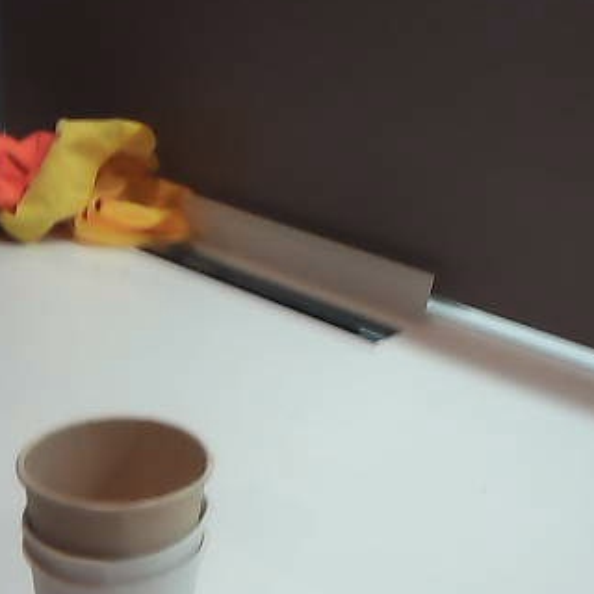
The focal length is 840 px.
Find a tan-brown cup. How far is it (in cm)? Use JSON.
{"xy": [114, 485], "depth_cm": 38.0}
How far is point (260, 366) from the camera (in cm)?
74.6
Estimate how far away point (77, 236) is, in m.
0.994
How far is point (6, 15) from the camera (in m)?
1.177
